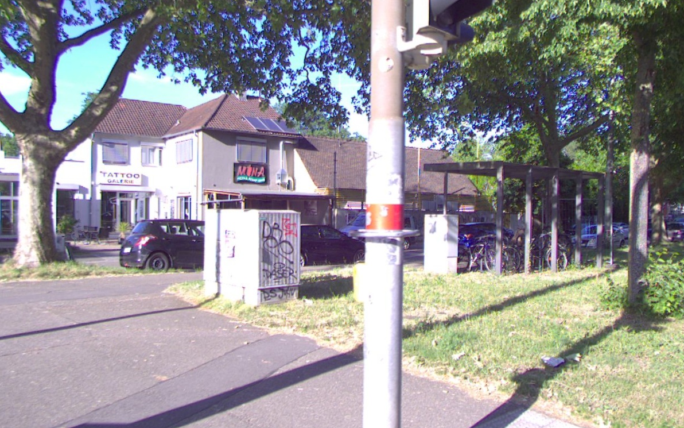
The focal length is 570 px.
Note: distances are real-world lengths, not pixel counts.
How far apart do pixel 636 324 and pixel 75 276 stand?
1095cm

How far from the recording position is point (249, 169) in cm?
3528

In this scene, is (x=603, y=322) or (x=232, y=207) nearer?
(x=603, y=322)

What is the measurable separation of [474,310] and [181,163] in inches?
1181

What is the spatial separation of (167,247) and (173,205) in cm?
2317

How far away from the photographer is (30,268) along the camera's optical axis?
12559 millimetres

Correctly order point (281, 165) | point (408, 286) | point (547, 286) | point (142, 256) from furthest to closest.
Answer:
point (281, 165), point (142, 256), point (547, 286), point (408, 286)

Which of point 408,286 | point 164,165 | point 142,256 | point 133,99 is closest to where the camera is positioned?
point 408,286

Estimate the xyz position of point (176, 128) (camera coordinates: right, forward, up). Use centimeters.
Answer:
(-1102, 3770, 548)

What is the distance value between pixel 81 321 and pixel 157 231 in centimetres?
739

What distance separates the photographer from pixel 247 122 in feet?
118

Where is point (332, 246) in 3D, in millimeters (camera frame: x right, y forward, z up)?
(-307, 18090, -990)

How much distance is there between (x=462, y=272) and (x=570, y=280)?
2442mm

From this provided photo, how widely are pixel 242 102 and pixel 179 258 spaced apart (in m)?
25.9

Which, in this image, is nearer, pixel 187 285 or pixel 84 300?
pixel 84 300

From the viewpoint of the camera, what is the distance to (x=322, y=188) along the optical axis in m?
36.0

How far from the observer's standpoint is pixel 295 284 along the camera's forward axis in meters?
10.5

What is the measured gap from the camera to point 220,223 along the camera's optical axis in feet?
29.3

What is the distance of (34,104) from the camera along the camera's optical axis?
43.2 feet

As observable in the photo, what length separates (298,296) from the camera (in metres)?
8.95

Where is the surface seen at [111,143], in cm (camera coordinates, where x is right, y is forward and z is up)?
(-1521, 3721, 446)

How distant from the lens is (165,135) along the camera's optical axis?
121 feet

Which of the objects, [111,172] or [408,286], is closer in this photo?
[408,286]
